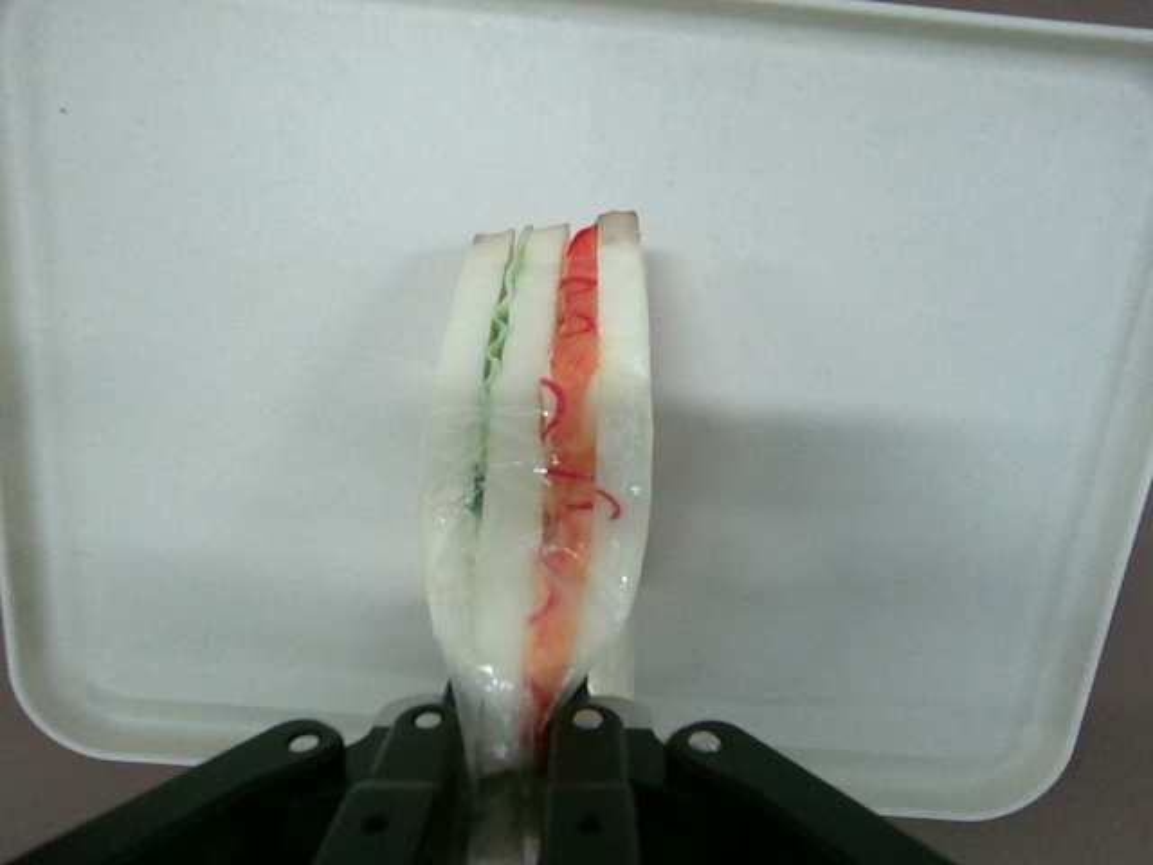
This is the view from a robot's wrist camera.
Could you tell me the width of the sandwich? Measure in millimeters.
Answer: 47 millimetres
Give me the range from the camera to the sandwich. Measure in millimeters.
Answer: 139 millimetres
